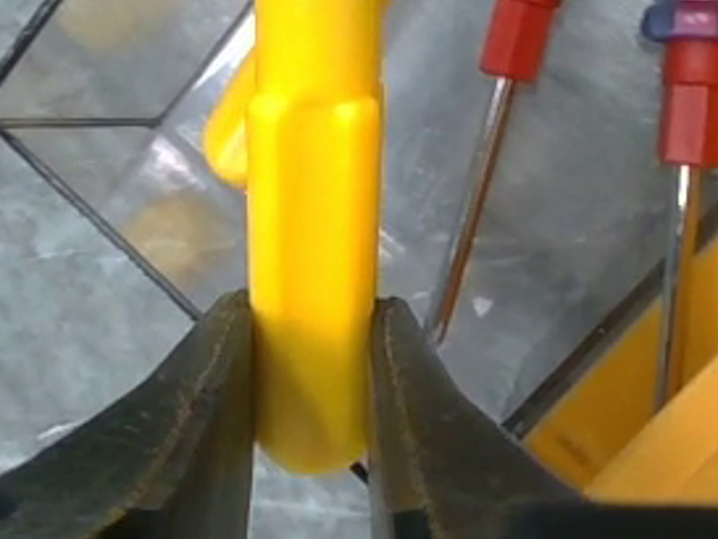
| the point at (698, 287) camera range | 194 mm |
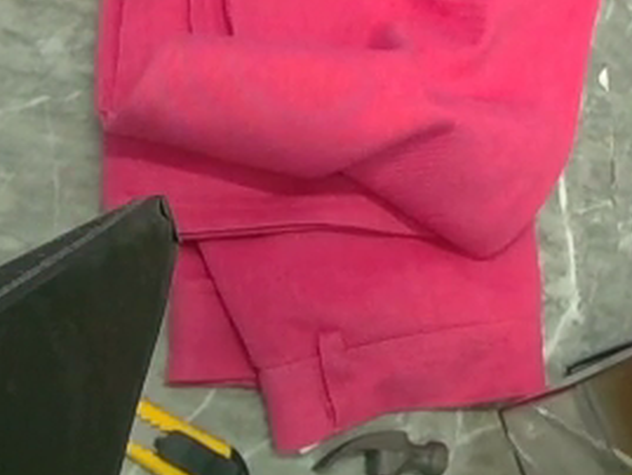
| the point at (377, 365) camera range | 467 mm |
